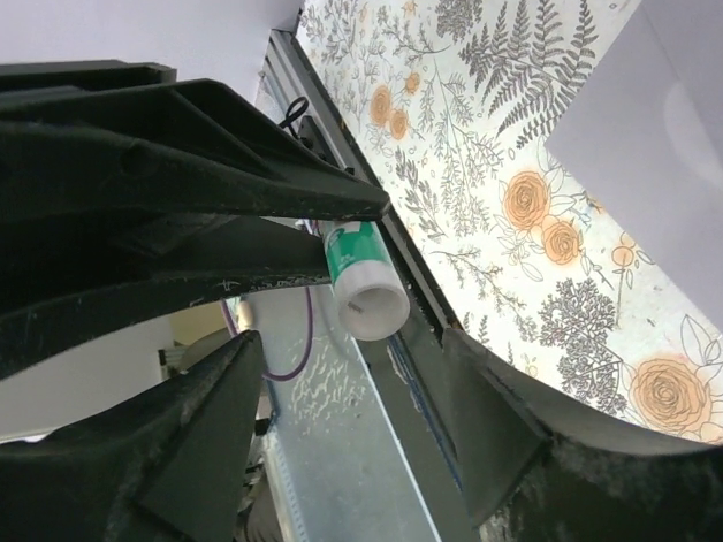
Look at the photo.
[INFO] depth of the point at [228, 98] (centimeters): 17.5
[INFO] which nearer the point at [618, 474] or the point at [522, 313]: point at [618, 474]
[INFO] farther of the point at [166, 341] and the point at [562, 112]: point at [166, 341]
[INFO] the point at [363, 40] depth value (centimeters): 52.3
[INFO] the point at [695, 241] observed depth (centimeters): 24.6
